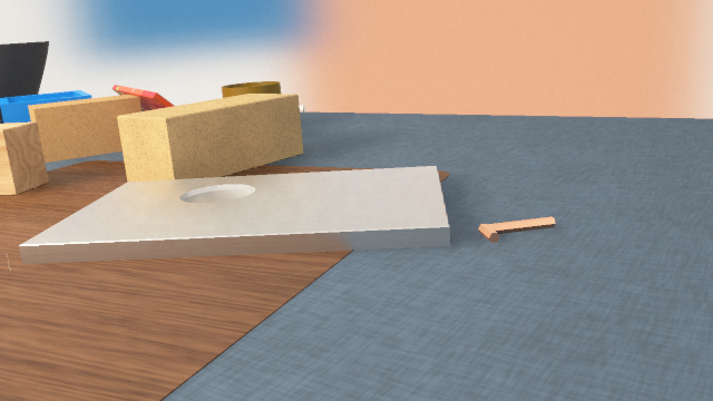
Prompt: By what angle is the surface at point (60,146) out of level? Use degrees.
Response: 90°

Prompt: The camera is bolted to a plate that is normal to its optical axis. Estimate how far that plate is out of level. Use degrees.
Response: 75°

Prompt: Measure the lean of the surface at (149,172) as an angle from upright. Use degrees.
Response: 0°

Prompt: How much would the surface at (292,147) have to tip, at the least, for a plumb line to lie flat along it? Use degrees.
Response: 0°

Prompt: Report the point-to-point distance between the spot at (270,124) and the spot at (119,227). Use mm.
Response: 188 mm

